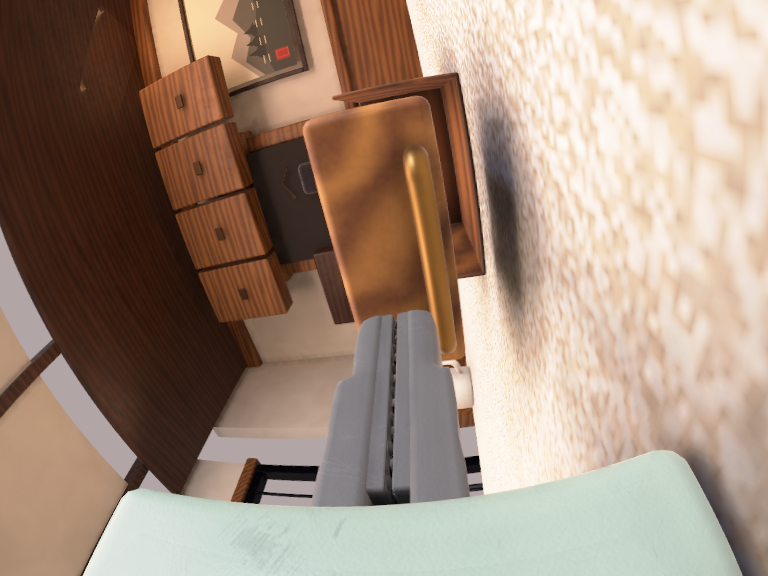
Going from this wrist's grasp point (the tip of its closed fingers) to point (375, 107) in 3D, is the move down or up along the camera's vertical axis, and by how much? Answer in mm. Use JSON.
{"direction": "up", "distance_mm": 63}

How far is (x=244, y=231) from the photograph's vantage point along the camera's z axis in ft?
8.042

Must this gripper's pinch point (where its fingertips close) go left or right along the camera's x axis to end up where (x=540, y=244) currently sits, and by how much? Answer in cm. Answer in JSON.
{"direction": "right", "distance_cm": 4.3}

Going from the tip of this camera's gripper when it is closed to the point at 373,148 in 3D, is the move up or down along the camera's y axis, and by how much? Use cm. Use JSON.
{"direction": "up", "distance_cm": 5.0}

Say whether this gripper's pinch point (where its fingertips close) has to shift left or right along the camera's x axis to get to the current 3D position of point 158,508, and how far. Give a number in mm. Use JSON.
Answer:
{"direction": "left", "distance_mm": 40}

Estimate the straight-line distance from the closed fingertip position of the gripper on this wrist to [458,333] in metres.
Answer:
0.032

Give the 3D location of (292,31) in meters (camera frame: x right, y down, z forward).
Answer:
(-0.671, -1.882, 2.131)

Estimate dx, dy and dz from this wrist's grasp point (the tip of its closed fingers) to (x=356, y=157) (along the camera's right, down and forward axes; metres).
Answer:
(-0.015, -0.047, -0.018)

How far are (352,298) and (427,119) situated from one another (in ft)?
0.242

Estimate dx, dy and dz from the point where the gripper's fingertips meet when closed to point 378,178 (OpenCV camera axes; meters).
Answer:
(-0.008, -0.041, -0.015)

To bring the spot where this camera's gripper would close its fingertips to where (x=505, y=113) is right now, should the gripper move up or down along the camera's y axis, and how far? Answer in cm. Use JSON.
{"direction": "up", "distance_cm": 6.5}

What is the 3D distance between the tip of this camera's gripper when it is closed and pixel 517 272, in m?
0.053

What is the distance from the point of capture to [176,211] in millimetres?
2724

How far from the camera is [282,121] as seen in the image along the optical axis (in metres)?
2.472

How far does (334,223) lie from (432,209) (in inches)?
1.57

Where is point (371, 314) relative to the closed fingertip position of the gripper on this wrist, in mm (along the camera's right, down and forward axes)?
(-11, 8, 11)

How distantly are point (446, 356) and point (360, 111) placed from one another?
105 millimetres

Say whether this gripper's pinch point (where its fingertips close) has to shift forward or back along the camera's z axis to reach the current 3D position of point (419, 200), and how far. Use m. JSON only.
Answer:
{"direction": "back", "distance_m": 0.031}

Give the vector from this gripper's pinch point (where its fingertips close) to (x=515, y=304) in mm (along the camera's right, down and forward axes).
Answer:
(55, 5, 26)

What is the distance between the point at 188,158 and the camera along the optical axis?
2.207 meters
